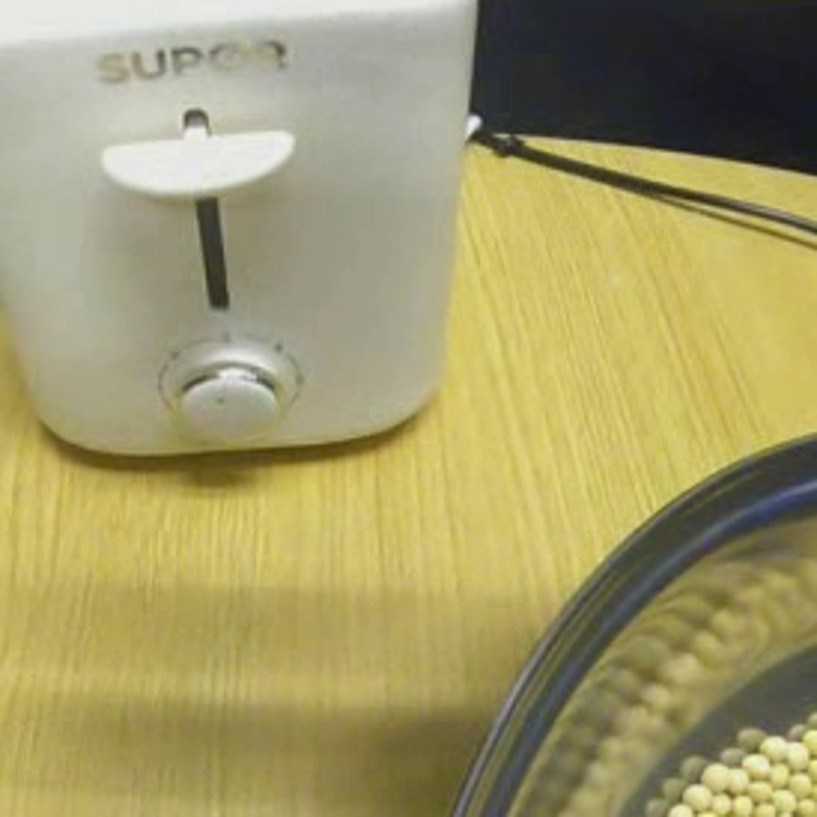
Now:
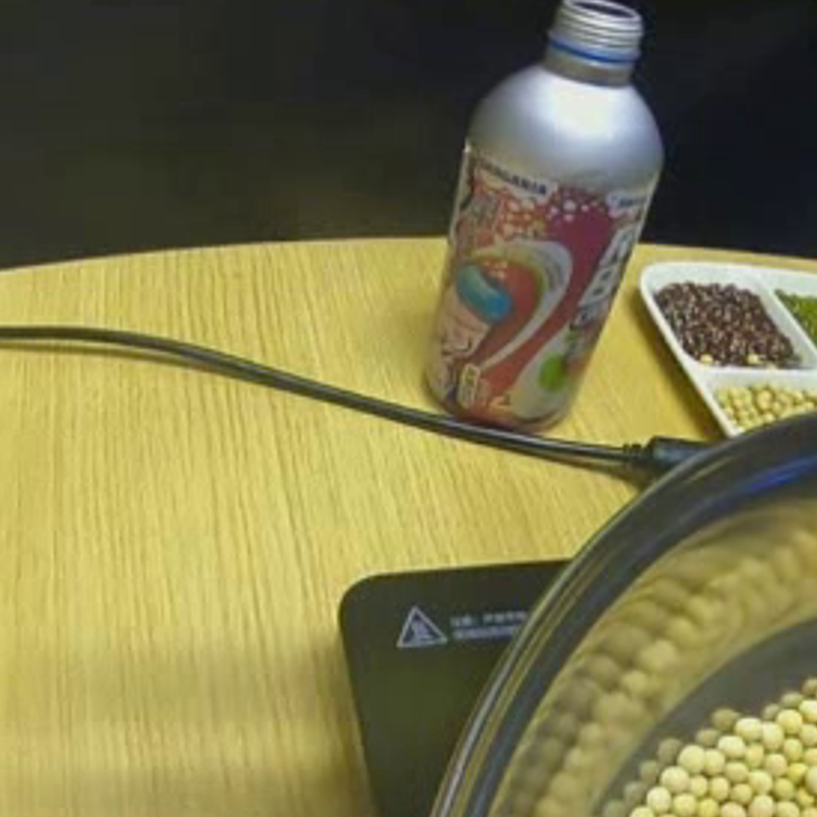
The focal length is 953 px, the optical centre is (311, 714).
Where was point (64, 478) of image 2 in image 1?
out of view
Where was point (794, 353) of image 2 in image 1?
out of view
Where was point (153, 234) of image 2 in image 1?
[750, 154]
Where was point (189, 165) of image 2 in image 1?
[794, 102]
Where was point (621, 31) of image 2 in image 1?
out of view
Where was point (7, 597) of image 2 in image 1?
out of view
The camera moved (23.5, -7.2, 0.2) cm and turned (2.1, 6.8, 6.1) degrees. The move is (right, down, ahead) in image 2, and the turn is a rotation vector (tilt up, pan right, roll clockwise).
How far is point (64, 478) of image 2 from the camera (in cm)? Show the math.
Same point in image 1: out of view, so can't triangulate
Estimated depth ≈ 32.3 cm
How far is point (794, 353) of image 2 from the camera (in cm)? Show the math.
Same point in image 1: out of view, so can't triangulate
Estimated depth ≈ 35.3 cm
